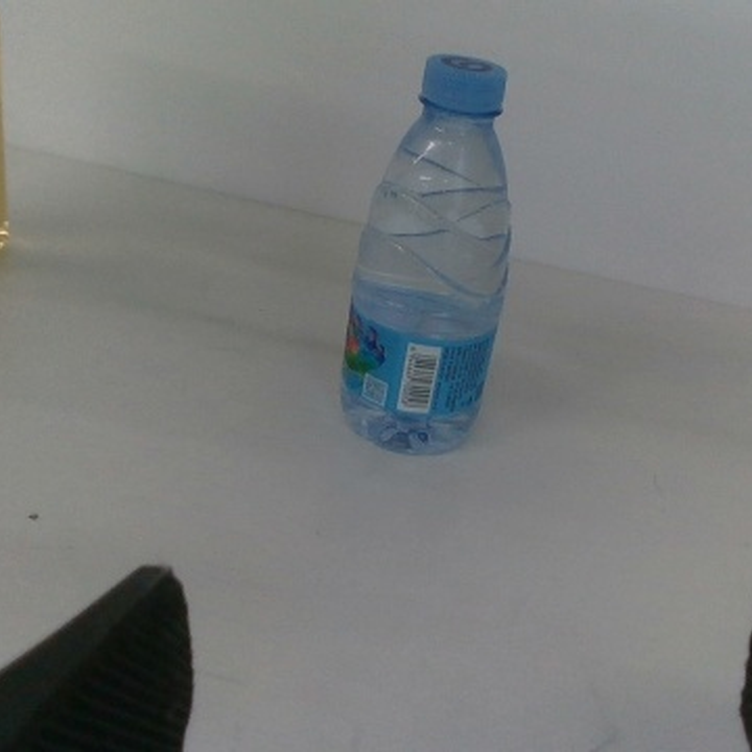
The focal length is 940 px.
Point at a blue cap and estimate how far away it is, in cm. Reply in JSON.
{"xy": [460, 80], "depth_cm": 35.1}
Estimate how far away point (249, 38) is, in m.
0.59
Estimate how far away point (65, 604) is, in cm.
31.1
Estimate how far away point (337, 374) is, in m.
0.47
